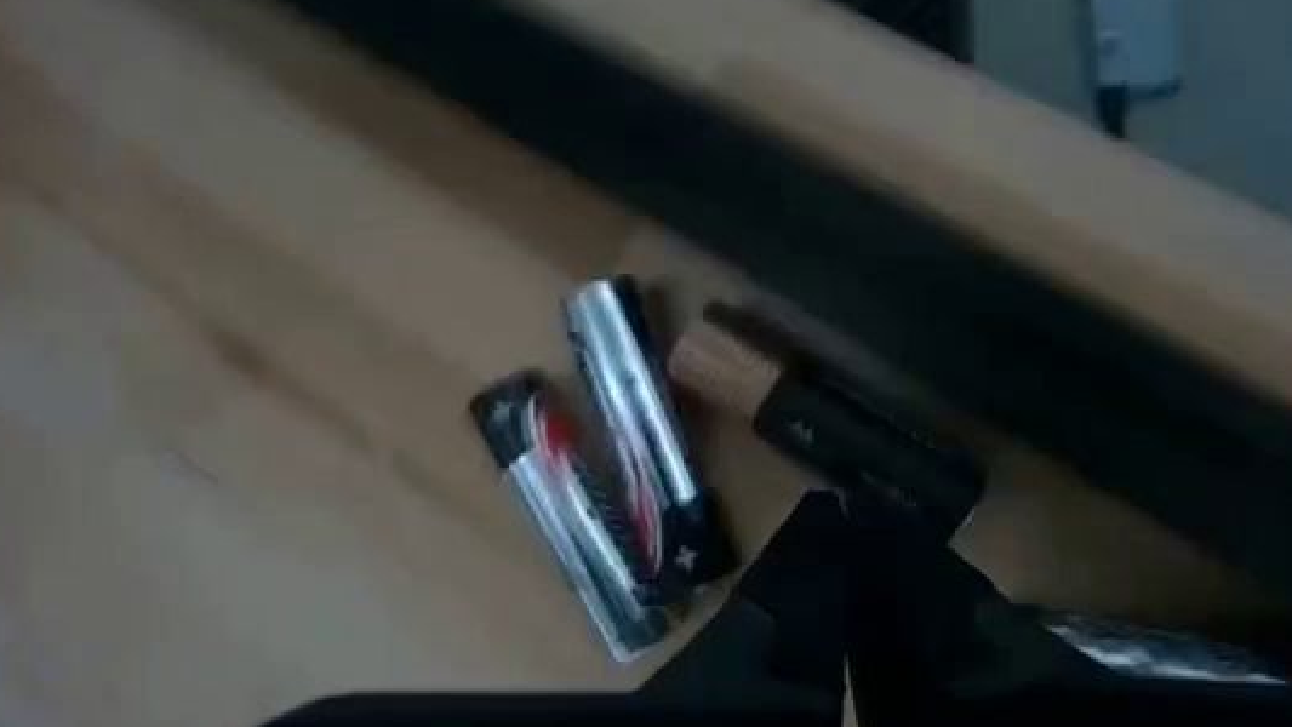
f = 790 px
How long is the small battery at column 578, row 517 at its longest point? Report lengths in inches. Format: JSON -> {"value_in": 1.9}
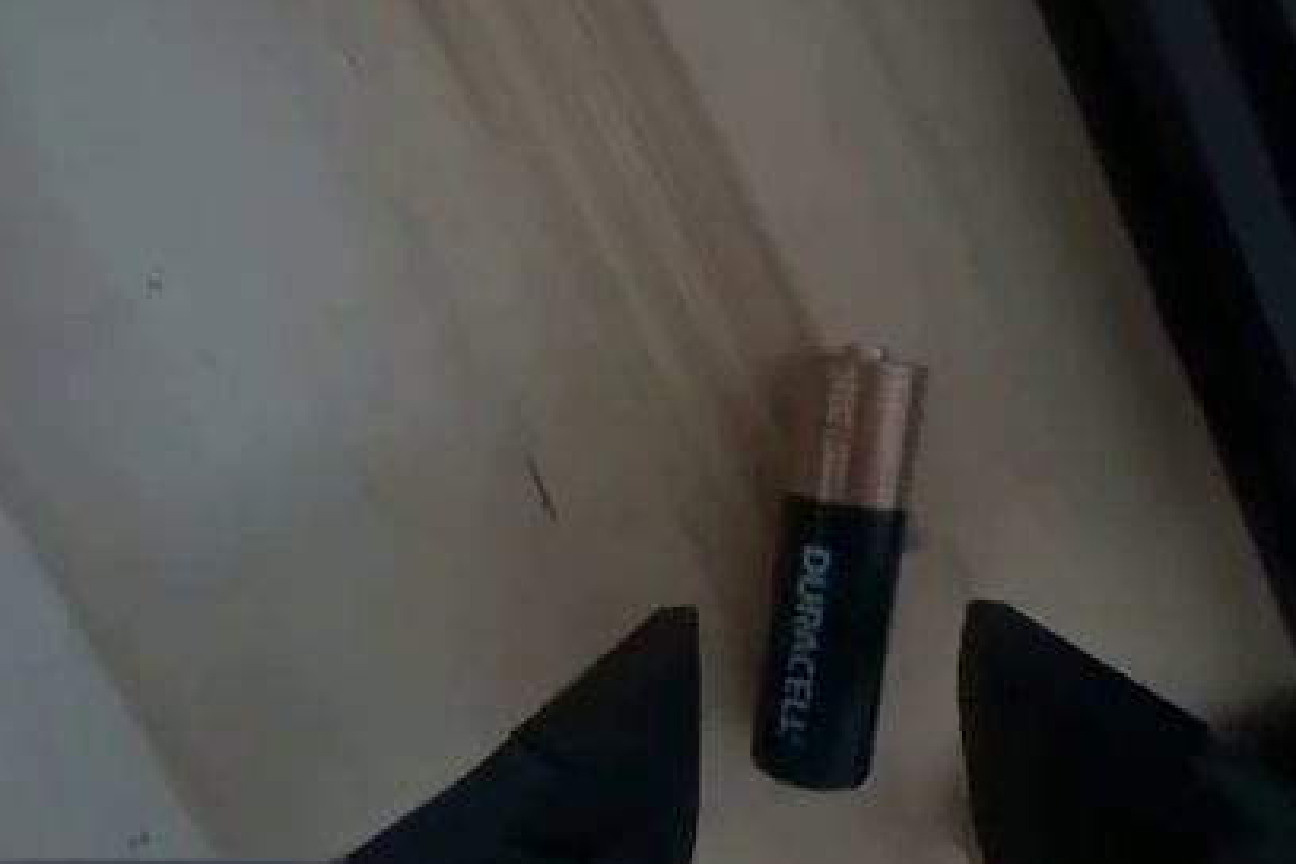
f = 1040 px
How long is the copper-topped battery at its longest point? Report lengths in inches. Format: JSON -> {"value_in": 0.7}
